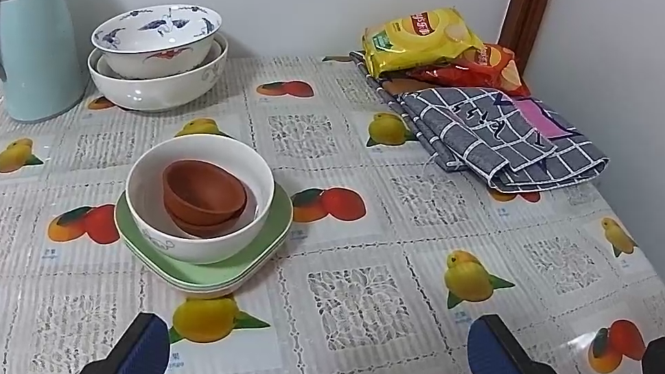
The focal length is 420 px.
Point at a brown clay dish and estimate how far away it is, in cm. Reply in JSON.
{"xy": [201, 194], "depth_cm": 36.1}
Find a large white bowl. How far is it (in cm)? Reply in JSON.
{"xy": [162, 39], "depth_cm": 57.8}
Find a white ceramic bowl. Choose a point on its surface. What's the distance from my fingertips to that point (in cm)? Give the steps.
Where the fingertips would meet: at (317, 315), depth: about 13.1 cm
White ceramic bowl: at (228, 154), depth: about 37.4 cm
Forward = object depth - fingertip depth = 37.4 - 13.1 = 24.3 cm
Right of the fingertips: about -8.1 cm
Down from the fingertips: about -8.1 cm
Distance = sqrt(forward^2 + right^2 + down^2) = sqrt(24.3^2 + (-8.1)^2 + (-8.1)^2) = 26.9 cm
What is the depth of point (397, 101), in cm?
60.1
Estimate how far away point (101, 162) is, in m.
0.45
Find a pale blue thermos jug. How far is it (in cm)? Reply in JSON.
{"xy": [37, 67], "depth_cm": 44.8}
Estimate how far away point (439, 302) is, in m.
0.36
